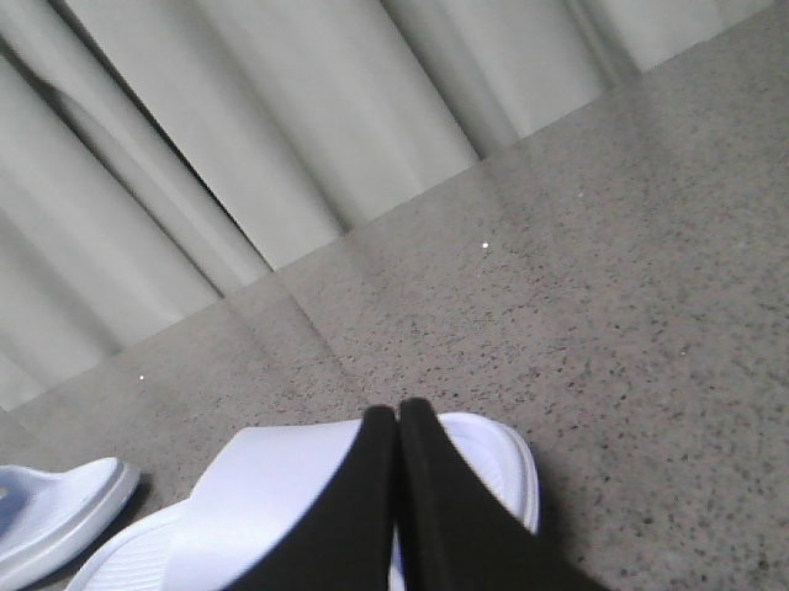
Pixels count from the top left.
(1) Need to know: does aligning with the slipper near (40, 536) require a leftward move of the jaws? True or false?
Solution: True
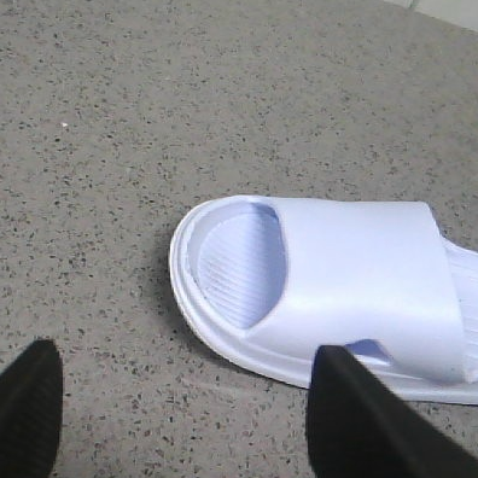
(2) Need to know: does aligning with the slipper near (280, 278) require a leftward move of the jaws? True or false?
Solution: False
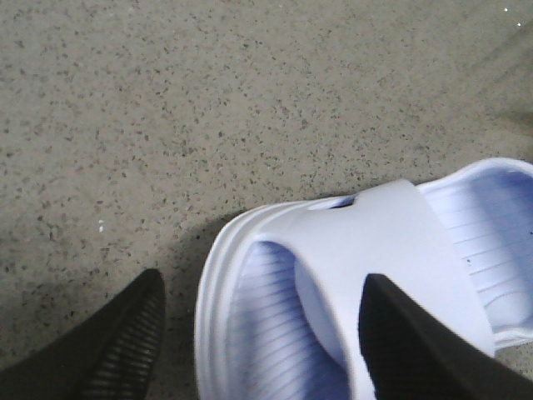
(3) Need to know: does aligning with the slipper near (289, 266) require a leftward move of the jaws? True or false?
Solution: False
